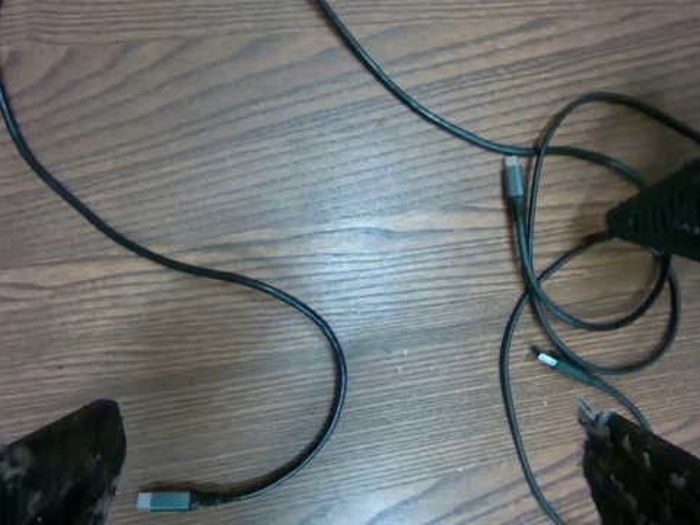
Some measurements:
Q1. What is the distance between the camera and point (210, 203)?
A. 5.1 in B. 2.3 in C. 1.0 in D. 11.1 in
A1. D

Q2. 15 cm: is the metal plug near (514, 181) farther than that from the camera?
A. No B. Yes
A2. B

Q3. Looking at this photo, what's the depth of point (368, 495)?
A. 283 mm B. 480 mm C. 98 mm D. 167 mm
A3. A

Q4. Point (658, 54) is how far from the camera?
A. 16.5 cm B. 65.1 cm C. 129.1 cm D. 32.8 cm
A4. D

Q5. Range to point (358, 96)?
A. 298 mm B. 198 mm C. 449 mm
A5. A

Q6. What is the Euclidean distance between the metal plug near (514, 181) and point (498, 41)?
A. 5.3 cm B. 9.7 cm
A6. B

